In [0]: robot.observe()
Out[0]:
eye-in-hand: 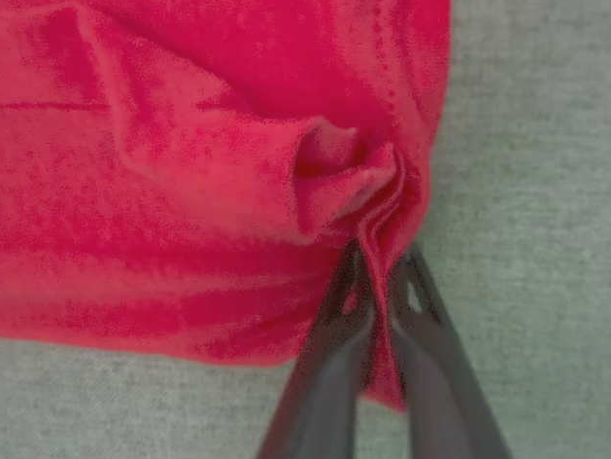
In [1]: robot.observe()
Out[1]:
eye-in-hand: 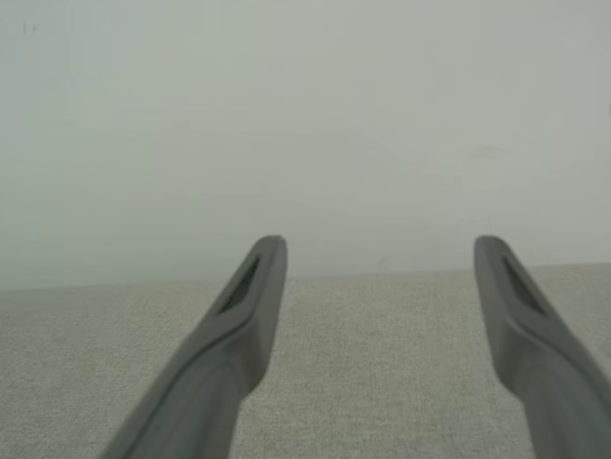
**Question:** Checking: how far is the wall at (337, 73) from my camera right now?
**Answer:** 56.6 centimetres.

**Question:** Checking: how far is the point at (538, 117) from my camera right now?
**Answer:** 55.0 centimetres.

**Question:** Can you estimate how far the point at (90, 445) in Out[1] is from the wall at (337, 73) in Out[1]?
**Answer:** 44.3 centimetres.

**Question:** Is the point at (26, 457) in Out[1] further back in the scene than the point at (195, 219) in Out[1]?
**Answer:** No.

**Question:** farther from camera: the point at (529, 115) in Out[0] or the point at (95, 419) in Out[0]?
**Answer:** The point at (95, 419) in Out[0].

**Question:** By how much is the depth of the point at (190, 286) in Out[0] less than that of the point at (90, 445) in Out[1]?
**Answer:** 20.8 centimetres.

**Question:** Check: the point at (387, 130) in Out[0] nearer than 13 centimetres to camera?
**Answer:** Yes.

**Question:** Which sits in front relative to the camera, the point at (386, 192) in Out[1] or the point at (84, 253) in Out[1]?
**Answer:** The point at (386, 192) in Out[1].

